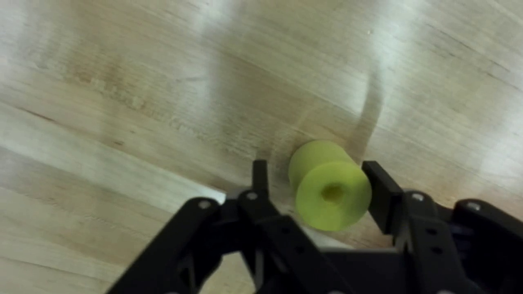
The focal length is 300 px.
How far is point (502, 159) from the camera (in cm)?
18.5
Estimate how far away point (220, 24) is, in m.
0.16
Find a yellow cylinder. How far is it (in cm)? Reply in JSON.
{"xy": [327, 178], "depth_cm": 14.2}
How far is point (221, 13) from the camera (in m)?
0.15
